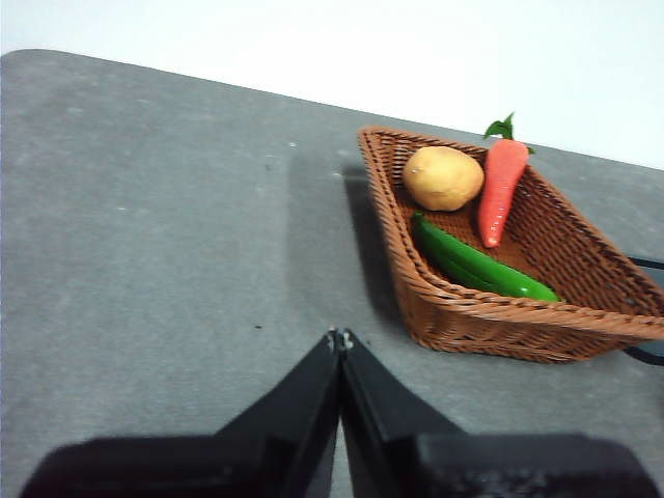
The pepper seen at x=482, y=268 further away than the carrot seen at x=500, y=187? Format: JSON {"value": false}
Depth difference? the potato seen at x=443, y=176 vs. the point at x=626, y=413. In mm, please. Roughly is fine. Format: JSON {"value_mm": 130}
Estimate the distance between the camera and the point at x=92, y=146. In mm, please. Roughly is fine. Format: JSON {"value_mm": 447}
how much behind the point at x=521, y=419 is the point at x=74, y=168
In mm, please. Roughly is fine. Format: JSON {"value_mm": 118}
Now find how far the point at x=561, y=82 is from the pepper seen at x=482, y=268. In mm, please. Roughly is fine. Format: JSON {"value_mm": 581}
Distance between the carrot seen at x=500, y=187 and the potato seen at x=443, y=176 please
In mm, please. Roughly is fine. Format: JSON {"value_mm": 65}
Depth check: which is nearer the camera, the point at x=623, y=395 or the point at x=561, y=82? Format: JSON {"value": "point at x=623, y=395"}
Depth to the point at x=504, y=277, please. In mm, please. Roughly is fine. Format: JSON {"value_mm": 339}
